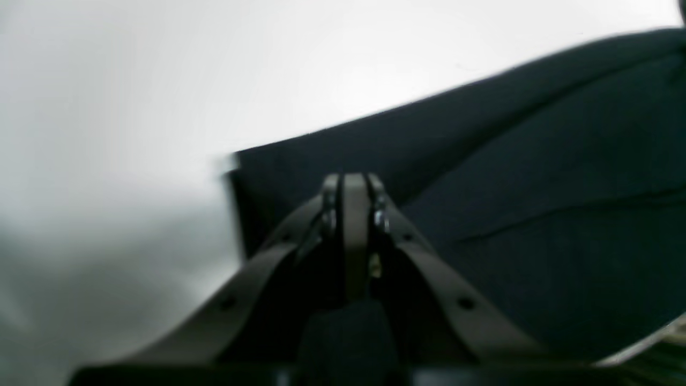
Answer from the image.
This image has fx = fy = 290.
Question: From the camera, how far is point x=68, y=30? Reply in plain English.
Answer: Looks like 221mm.

Question: What's the depth of point x=640, y=20 in this frame? Reply in plain English.
Answer: I'd estimate 232mm.

Question: Compute the depth of point x=43, y=168 in camera coordinates. Reply in plain English.
Answer: 210mm from the camera.

Question: How far is point x=196, y=296 from where the picture was taken? Reply in plain English.
Answer: Depth: 207mm.

